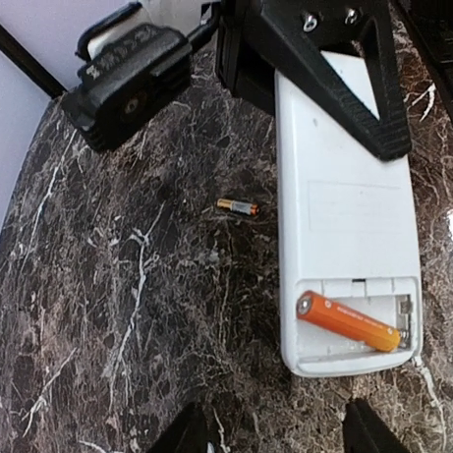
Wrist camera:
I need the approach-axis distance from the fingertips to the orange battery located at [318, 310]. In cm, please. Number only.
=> 2.4
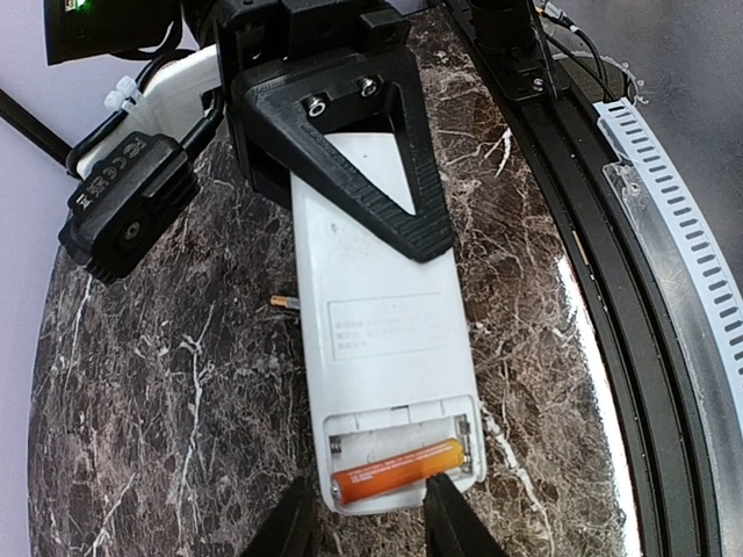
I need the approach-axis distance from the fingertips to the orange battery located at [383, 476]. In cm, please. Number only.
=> 1.3
